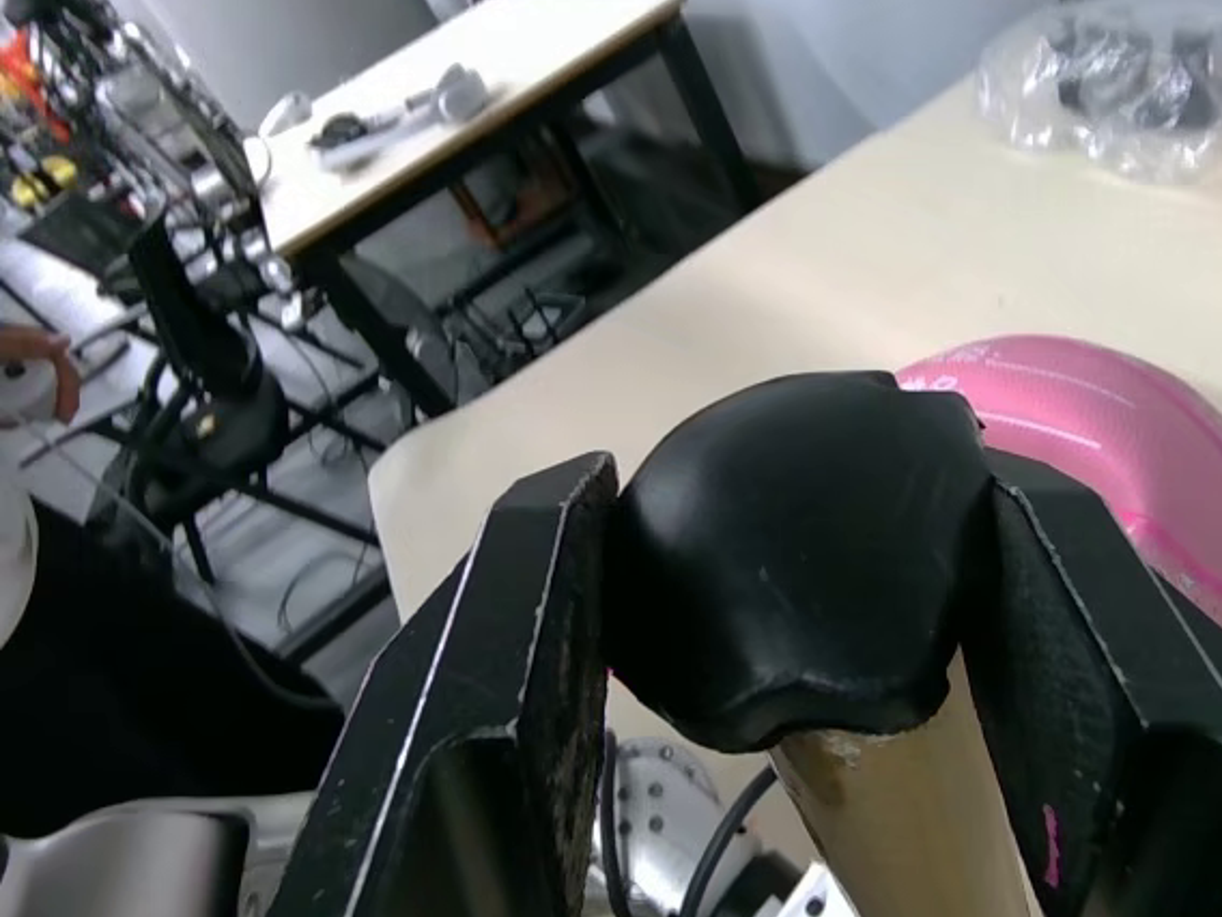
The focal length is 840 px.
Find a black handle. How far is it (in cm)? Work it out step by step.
Position in the image: (792, 554)
Opposite edges: (605, 562), (988, 562)
Size in pixels = 988 - 605 = 383 px
Actual size ≈ 3.8 cm
Distance = focal length * actual size / size in pixels = 840 * 3.8 / 383 = 8.3 cm
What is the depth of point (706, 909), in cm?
28.9
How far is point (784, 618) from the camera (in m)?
0.073
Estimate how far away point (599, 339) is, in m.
0.781
